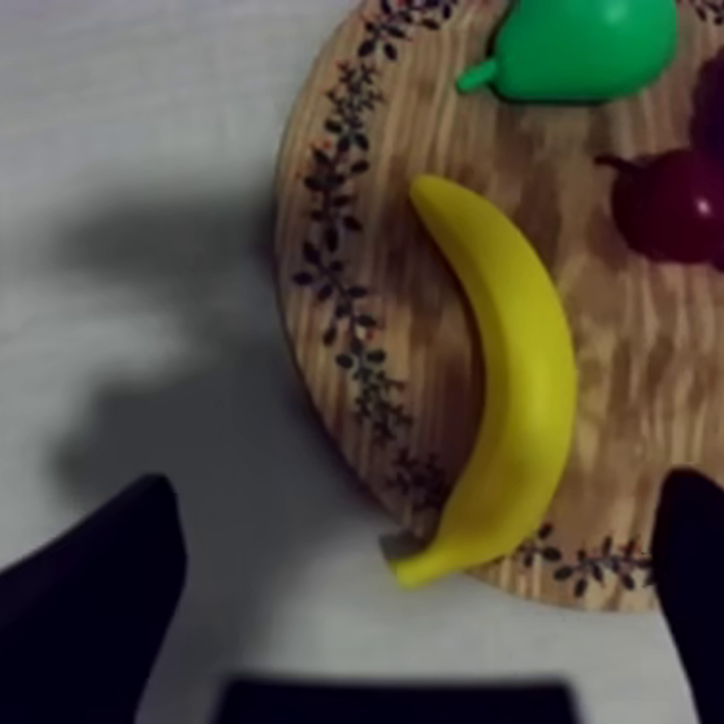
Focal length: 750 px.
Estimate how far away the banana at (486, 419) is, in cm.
26.2
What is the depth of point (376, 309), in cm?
27.0
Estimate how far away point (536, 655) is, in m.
0.291
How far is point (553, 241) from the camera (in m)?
0.298
